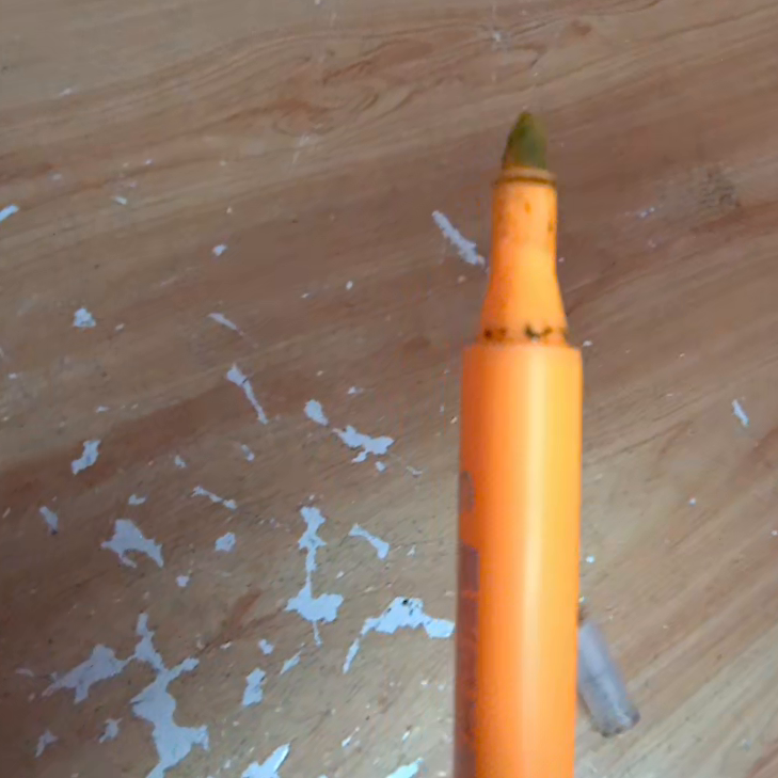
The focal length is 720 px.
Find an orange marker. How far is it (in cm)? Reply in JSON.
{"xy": [519, 379], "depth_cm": 8.0}
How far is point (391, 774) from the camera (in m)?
0.231
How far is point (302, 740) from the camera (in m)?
0.226
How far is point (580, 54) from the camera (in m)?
0.344
